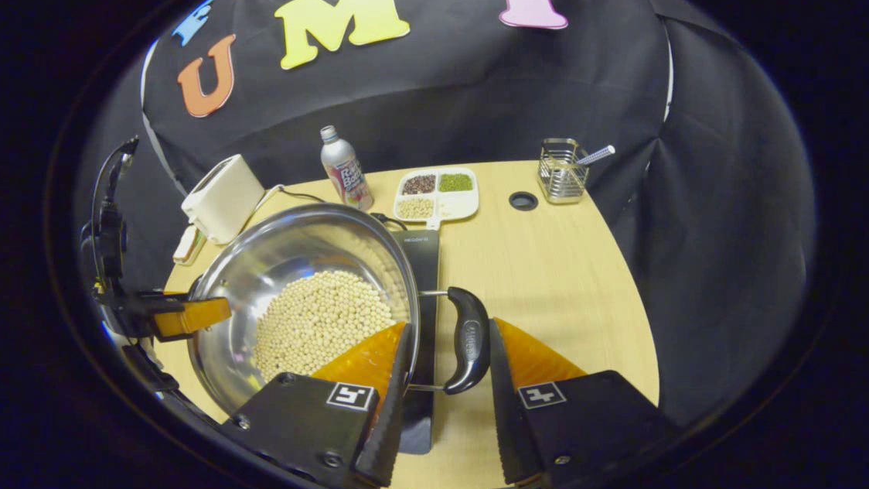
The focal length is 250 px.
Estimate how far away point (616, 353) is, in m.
0.221
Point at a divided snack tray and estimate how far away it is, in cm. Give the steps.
Position in the image: (458, 203)
Opposite edges: (394, 200), (477, 196)
Size in the image = sqrt((477 - 394)^2 + (200 - 196)^2) = 83 px
True size ≈ 16.3 cm
Distance = focal length * true size / size in the image = 250 * 16.3 / 83 = 49.1 cm
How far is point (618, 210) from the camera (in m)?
0.732
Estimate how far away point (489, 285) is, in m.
0.331
